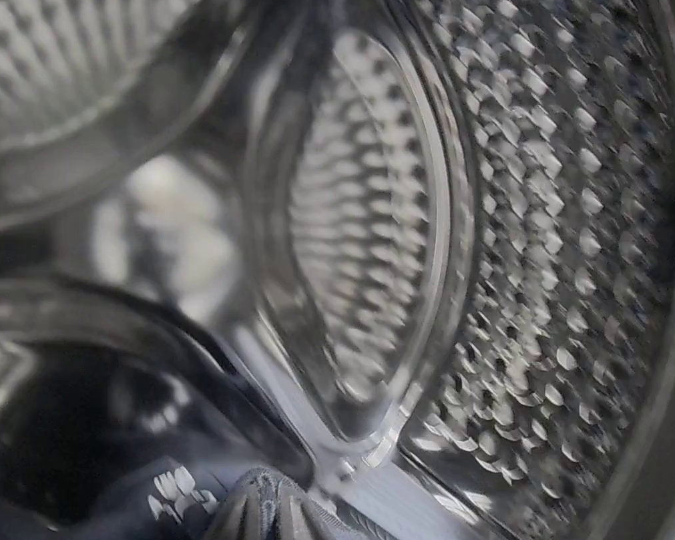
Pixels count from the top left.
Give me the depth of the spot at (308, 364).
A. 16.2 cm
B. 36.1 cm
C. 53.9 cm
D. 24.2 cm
D

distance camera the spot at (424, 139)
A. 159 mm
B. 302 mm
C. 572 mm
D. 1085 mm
B

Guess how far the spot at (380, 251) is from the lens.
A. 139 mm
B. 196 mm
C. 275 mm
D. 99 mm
C

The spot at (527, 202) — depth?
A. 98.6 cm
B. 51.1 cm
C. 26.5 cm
C

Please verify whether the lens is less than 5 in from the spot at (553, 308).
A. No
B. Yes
A

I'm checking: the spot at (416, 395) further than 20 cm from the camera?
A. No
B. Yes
B

